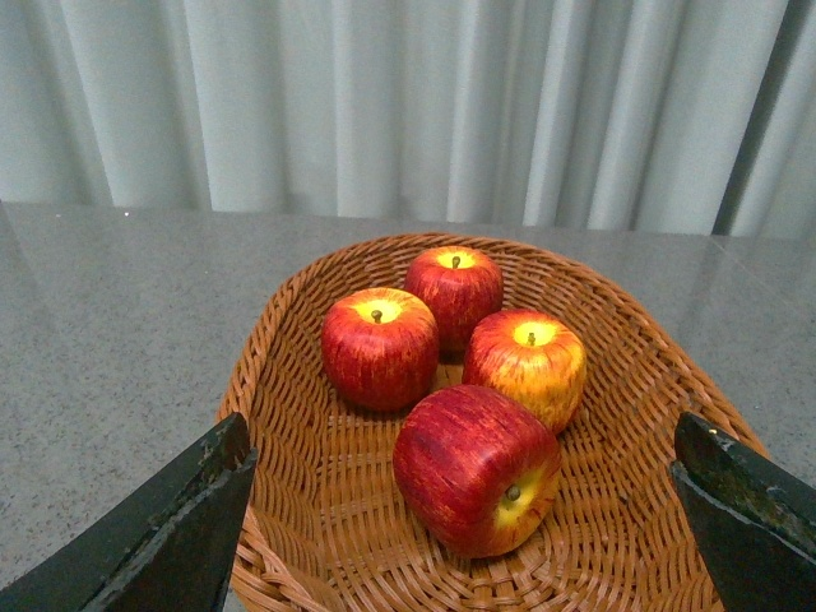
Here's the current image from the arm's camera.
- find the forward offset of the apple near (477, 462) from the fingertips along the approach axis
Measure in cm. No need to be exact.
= 6
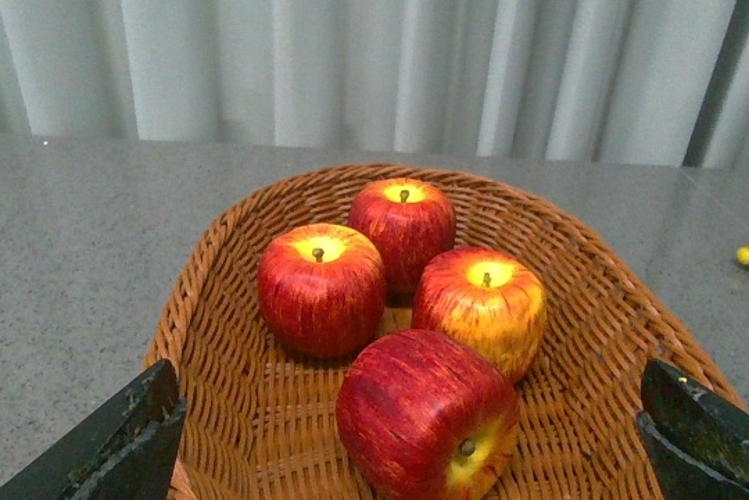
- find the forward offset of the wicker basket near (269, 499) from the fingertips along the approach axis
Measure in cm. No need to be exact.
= 7
